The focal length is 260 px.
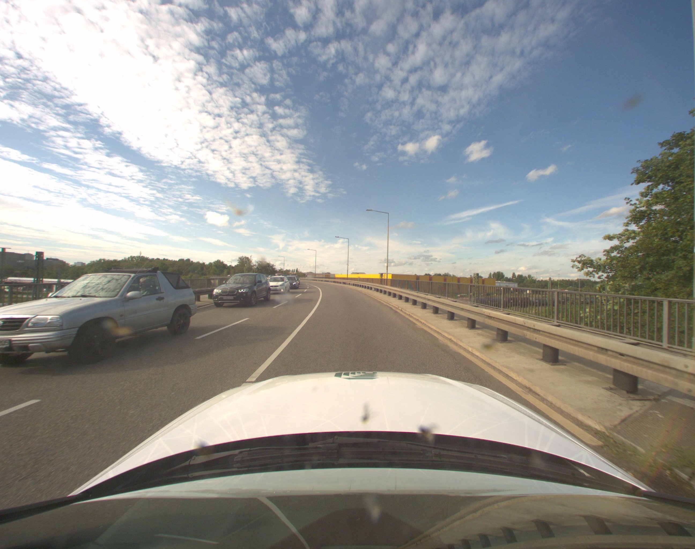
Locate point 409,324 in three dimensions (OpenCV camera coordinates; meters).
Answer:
(1.71, 1.53, 7.77)

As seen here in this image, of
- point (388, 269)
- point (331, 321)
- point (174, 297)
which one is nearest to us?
point (174, 297)

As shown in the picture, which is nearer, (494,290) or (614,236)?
(494,290)

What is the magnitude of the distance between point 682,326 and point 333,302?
39.5ft

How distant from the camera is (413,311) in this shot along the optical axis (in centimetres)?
1017

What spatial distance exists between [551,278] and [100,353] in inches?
3173

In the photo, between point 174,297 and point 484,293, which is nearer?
point 174,297

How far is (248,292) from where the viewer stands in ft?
41.3

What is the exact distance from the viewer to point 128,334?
17.8 feet

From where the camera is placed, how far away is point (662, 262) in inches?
264

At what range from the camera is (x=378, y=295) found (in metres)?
18.3

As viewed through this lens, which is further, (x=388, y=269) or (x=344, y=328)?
(x=388, y=269)

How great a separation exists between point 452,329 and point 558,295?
11.1ft

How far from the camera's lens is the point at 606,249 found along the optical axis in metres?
10.5

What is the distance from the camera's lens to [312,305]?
42.5ft

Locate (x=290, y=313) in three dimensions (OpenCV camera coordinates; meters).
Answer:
(-2.48, 1.60, 10.39)

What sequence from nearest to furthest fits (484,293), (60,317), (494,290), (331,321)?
(60,317), (331,321), (494,290), (484,293)

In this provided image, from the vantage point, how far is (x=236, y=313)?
10.7m

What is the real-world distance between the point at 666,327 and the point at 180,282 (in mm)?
11404

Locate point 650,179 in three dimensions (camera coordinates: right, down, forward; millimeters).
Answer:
(9054, -2789, 7887)

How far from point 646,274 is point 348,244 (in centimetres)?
4456

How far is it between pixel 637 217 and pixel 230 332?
15.8 m

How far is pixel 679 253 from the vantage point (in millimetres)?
6203
